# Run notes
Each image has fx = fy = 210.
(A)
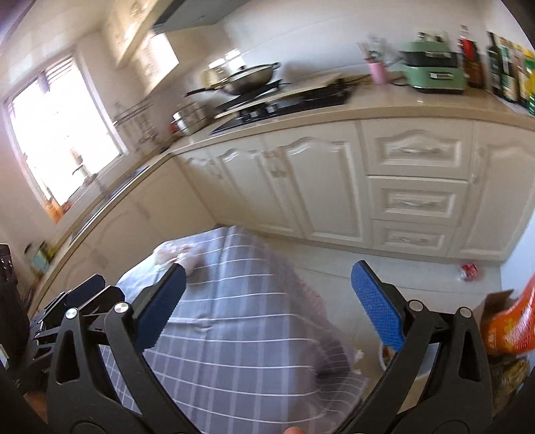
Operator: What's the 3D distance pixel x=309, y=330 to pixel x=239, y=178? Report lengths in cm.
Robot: around 96.9 centimetres
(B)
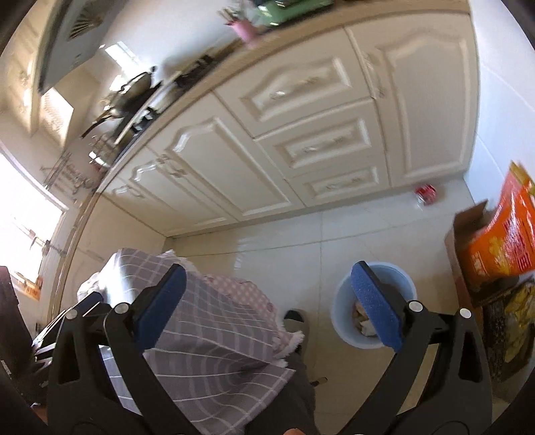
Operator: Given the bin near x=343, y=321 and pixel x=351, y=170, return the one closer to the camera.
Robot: the bin near x=343, y=321
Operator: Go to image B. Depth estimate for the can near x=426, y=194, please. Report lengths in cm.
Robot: around 70.4 centimetres
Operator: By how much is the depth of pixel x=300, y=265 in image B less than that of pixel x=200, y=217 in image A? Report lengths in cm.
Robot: 62.5 centimetres
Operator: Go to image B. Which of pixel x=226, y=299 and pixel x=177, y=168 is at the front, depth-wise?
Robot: pixel x=226, y=299
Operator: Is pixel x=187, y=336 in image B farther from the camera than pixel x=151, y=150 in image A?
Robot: no
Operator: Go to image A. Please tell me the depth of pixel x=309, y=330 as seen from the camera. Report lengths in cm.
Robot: around 23.5 centimetres
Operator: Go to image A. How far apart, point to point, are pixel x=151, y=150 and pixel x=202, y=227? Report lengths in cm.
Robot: around 91.4 centimetres
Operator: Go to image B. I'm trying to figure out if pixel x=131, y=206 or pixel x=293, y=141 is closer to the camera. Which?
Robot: pixel x=293, y=141
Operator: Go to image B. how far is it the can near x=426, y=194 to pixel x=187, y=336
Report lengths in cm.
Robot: around 95.4 centimetres
